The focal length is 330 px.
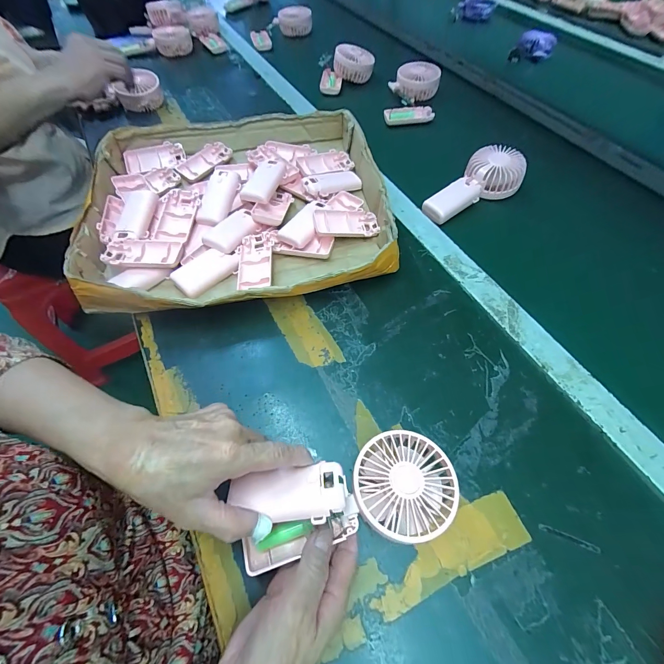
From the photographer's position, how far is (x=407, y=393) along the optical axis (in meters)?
0.362

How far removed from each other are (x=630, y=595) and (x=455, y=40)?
1383 millimetres

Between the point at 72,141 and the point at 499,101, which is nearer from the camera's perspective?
the point at 499,101

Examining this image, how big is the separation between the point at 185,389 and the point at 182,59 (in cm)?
96.4

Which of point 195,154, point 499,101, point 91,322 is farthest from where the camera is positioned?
point 91,322

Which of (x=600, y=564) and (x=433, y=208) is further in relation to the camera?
(x=433, y=208)

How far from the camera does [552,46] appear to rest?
32.72 inches

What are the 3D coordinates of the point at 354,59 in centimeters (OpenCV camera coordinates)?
(4.9, -60.6, 72.8)

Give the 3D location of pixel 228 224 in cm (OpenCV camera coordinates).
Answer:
(-14.6, -15.2, 46.3)

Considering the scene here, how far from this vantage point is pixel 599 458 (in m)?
0.325

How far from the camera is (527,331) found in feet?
1.297

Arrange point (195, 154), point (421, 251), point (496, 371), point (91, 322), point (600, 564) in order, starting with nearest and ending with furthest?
point (600, 564)
point (496, 371)
point (421, 251)
point (195, 154)
point (91, 322)

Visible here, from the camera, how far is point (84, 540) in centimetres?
21.6

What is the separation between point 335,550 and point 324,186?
0.466 m

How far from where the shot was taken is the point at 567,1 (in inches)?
40.09

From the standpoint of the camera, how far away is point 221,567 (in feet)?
0.918

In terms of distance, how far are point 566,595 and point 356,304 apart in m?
0.339

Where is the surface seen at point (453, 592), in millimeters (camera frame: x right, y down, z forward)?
(101, 216, 273)

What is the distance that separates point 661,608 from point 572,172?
2.000 ft

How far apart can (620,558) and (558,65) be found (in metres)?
1.104

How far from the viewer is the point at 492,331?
40.3 centimetres

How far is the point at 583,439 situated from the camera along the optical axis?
0.335 metres

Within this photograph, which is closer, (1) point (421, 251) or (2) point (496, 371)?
(2) point (496, 371)
